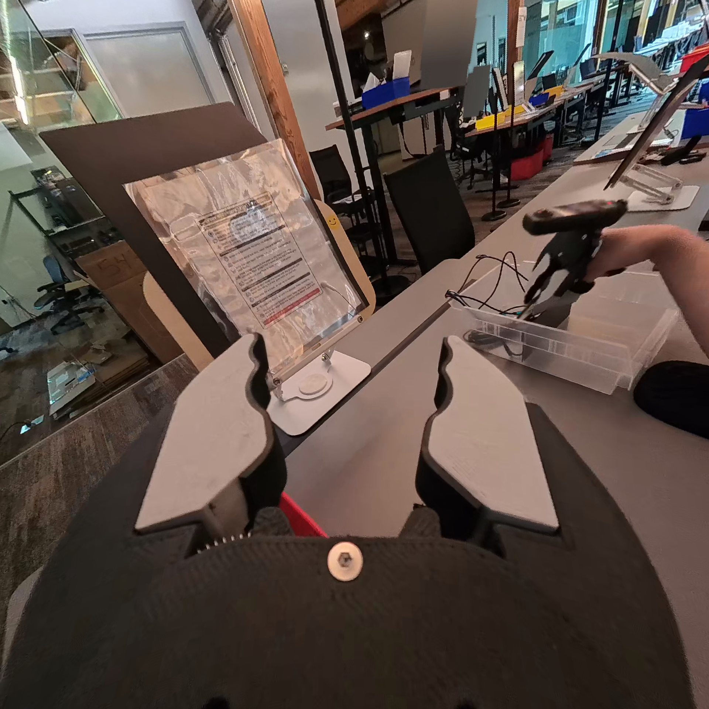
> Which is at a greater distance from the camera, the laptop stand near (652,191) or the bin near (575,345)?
laptop stand
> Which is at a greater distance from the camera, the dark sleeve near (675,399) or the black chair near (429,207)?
black chair
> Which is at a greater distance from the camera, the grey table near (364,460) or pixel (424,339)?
pixel (424,339)
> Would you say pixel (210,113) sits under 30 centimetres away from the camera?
No
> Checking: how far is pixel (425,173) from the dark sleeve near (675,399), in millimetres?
1070
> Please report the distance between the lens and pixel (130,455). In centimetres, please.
7
